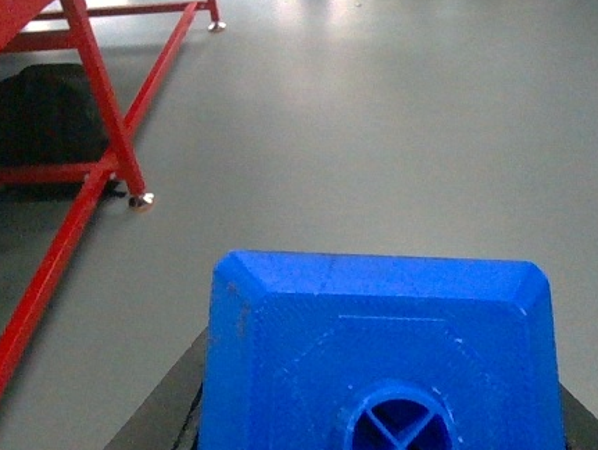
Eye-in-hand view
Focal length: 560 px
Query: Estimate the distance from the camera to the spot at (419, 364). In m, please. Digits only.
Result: 0.065
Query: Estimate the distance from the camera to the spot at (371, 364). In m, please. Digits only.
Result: 0.065
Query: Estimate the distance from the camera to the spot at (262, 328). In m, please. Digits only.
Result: 0.065
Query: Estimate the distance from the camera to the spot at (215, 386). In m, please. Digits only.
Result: 0.067
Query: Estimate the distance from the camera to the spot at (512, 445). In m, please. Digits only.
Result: 0.063
